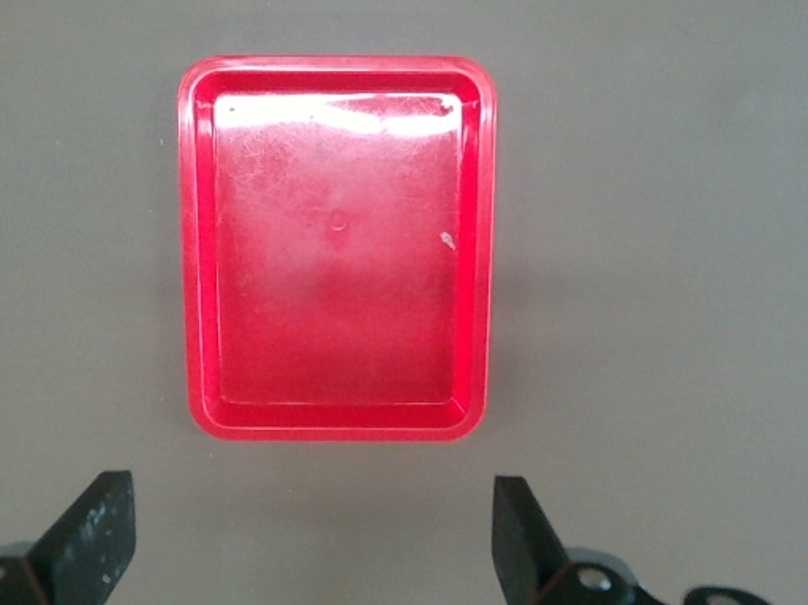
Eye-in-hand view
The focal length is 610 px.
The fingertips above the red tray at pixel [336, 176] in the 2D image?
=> No.
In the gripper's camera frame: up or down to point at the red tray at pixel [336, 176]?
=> That's a move up.
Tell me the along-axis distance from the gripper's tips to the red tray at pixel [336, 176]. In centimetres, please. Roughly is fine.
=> About 39 centimeters along the axis.
